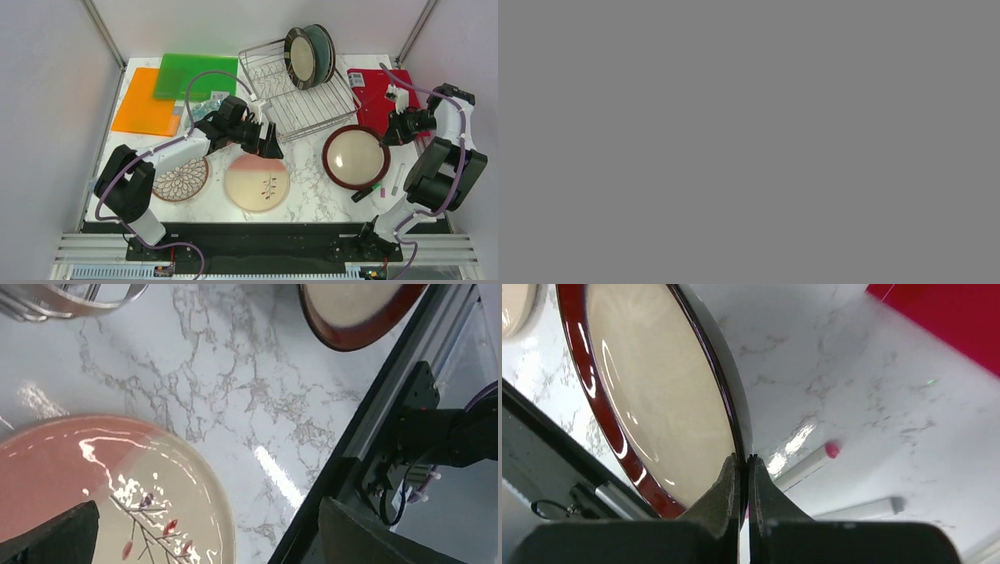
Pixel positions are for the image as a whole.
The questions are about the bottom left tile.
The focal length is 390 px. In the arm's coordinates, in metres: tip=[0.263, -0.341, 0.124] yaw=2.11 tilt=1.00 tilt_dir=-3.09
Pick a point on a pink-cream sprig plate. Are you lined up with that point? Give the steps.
Pink-cream sprig plate: at (137, 521)
Spot straight below the gripper: (106, 487)
Offset right in the picture: about 0.022 m
Offset up in the picture: about -0.024 m
Picture right, in the arm's axes = (cos(yaw), sin(yaw)) = (cos(2.11), sin(2.11)) = (-0.513, 0.858)
Picture up, in the arm's axes = (-sin(yaw), cos(yaw)) = (-0.858, -0.513)
Move = offset right * picture right + offset up * picture up = 0.022 * (-0.513, 0.858) + (-0.024) * (-0.858, -0.513) = (0.009, 0.031) m
Target = tip + move = (0.263, -0.341) + (0.009, 0.031) = (0.272, -0.310) m
Distance to move = sqrt(0.009^2 + 0.031^2) = 0.032 m
Lined up (within 0.02 m)? 0.032 >= 0.02, so no
